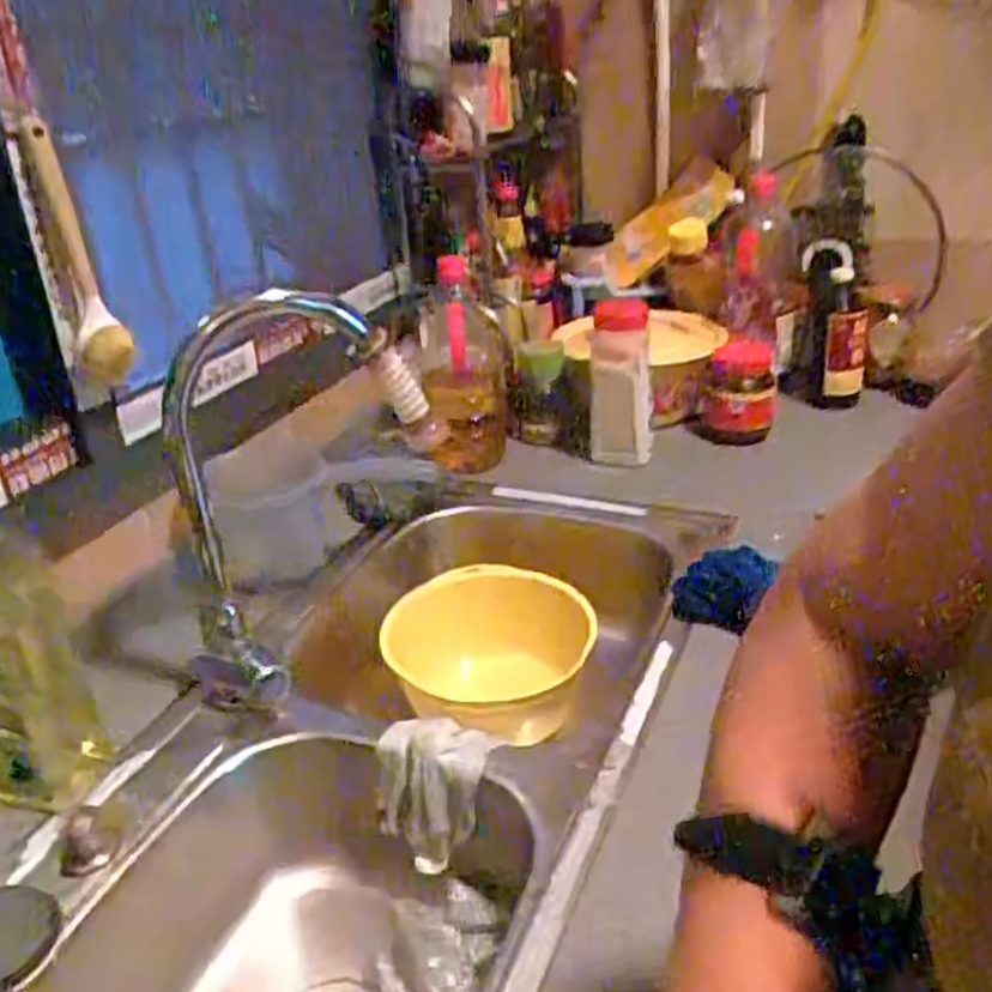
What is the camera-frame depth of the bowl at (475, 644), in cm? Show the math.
Edges: (378, 637), (598, 637)
Physical span across the view ~ 23.5 cm
Span in pixels = 598 - 378 = 220 px
Focal length ~ 940 px
Distance = focal length * physical span / span in pixels = 940 * 23.5 / 220 = 100.4 cm
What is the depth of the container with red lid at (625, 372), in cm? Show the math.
Edges: (623, 297), (622, 467)
Physical span across the view ~ 21.1 cm
Span in pixels = sqrt((623 - 622)**2 + (467 - 297)**2) = 170 px
Distance = focal length * physical span / span in pixels = 940 * 21.1 / 170 = 116.7 cm
